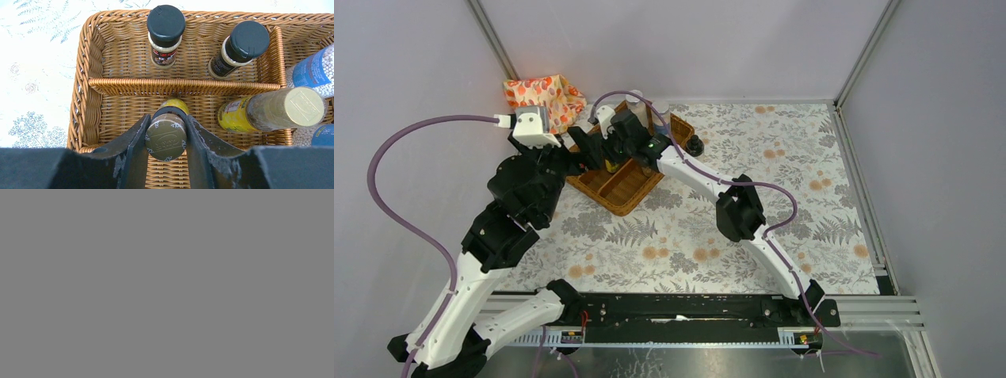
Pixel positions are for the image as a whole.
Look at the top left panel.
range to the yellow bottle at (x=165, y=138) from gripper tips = 0.041 meters
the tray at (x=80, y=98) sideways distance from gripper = 0.111 meters left
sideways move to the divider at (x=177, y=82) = 0.012 meters right
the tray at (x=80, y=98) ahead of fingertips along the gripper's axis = 0.054 meters
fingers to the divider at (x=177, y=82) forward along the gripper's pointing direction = 0.073 meters
